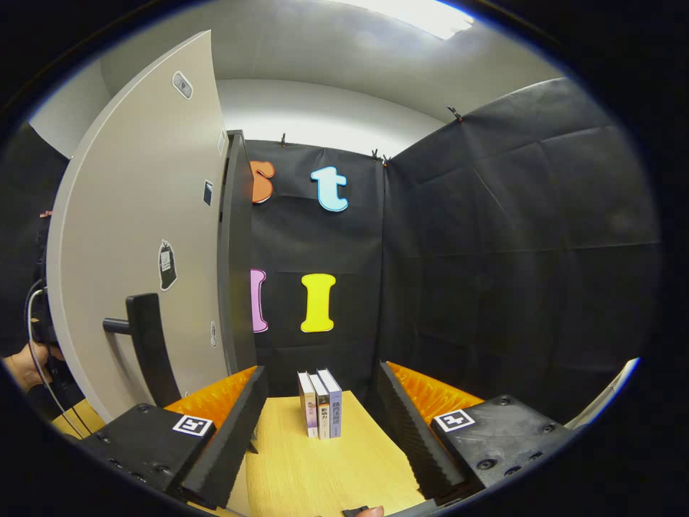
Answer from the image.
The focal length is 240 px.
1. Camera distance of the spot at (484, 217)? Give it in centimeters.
about 63.6 centimeters
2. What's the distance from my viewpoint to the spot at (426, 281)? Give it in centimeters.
about 86.3 centimeters
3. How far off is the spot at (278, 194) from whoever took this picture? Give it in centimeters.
about 94.1 centimeters
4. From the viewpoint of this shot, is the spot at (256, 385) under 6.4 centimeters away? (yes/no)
no
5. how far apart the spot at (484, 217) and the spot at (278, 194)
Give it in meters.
about 0.817 meters
